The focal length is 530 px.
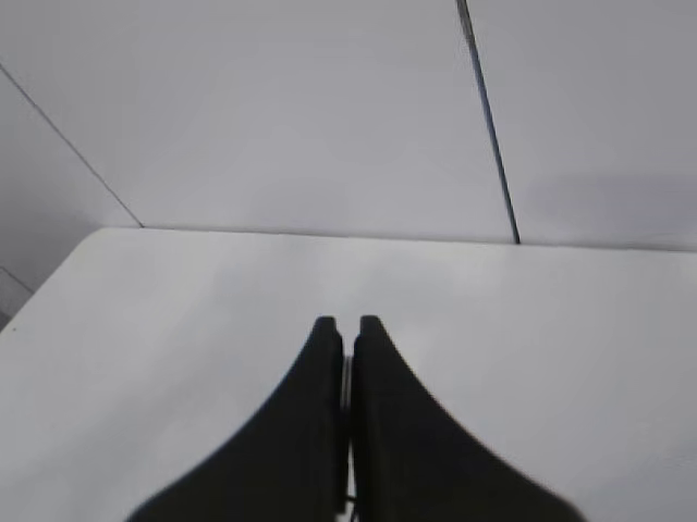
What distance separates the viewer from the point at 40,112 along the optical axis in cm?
50.3

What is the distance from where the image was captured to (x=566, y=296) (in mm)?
337

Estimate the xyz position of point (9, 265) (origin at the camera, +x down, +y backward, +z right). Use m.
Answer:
(0.040, -0.889, -0.563)

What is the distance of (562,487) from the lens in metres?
0.264

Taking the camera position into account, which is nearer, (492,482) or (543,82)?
(492,482)

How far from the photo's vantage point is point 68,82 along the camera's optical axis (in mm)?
447

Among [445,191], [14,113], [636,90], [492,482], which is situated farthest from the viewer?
[14,113]

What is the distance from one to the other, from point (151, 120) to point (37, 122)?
0.152m

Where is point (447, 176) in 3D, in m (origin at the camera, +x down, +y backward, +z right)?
(-0.044, -0.366, 0.066)

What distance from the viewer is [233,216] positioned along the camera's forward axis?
513 millimetres

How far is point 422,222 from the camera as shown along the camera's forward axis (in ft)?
1.353

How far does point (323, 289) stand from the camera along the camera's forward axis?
0.425m

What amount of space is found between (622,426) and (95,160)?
0.499 metres

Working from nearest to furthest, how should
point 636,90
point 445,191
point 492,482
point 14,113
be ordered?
point 492,482, point 636,90, point 445,191, point 14,113

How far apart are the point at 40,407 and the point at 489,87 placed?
43.9 cm

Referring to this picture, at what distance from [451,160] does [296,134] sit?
0.115 meters

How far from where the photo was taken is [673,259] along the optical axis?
32.8 centimetres

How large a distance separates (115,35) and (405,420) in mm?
392

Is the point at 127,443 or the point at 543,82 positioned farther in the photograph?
the point at 127,443

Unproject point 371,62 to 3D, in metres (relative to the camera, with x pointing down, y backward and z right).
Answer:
(-0.106, -0.318, 0.012)

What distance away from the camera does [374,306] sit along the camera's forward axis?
15.50 inches

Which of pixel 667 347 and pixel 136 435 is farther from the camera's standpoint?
pixel 136 435

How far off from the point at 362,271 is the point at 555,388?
0.567 ft
